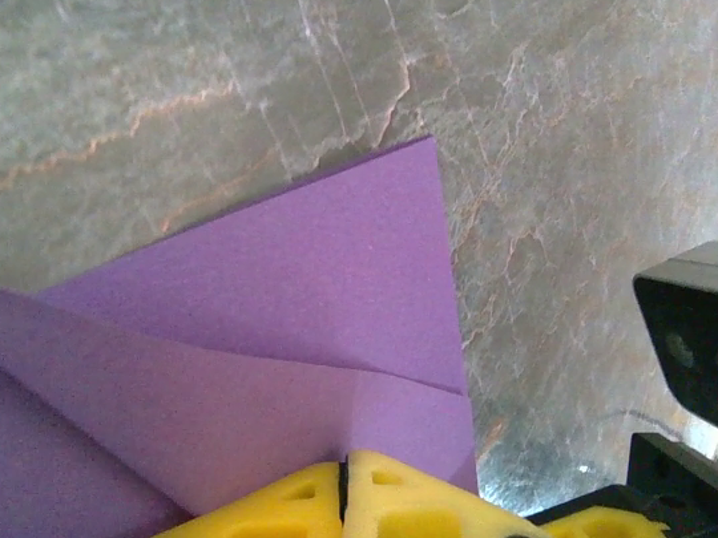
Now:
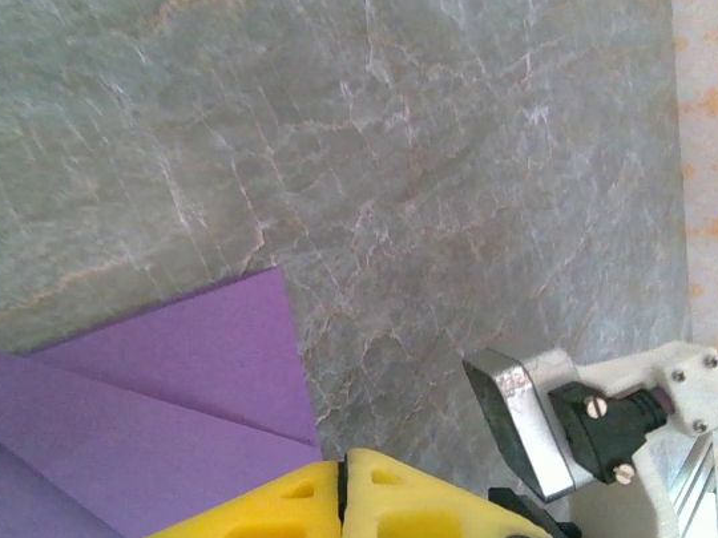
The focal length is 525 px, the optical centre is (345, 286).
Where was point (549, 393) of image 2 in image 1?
out of view
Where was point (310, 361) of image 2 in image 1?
[456, 268]
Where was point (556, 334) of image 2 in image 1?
[667, 242]
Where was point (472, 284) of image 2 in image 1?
[608, 175]
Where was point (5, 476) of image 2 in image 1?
[67, 454]
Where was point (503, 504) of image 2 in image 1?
[665, 447]
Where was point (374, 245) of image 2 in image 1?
[524, 109]
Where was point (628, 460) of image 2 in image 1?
out of view
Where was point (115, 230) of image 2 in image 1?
[213, 33]
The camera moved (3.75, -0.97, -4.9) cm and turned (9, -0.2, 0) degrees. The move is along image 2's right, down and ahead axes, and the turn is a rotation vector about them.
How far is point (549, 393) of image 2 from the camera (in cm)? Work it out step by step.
In image 1: out of view, so can't triangulate
Depth ≈ 14.3 cm
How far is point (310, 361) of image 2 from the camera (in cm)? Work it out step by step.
In image 1: (456, 268)
Lens distortion: small
Corrected for the turn = (456, 268) rotated by (-9, 0.2, 0) degrees = (459, 351)
Disparity in x = 459 − 310 = 149 px
Pixels from centre = 459 − 345 = 114 px
Depth = (focal length × move right − pixels from centre × move ahead) / disparity = (525 × 3.75 − 114 × (-4.9)) / 149 = (1968.75 − (-558.6)) / 149 = 2527.35 / 149 = 17.0 cm
